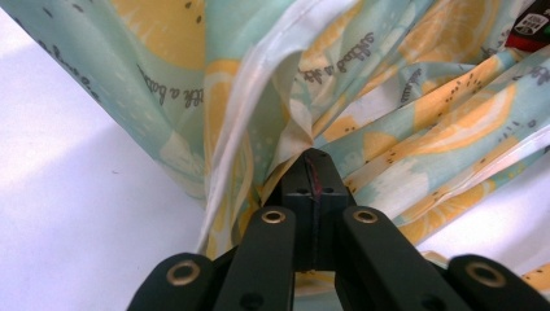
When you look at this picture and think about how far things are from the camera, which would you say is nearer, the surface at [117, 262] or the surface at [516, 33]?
The surface at [117, 262]
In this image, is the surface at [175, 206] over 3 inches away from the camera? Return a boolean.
True
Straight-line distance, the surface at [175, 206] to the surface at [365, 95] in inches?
About 3.8 inches
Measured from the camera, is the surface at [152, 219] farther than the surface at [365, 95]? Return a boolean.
False
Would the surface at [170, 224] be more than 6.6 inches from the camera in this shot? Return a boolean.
False
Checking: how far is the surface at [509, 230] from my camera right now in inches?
About 4.4 inches
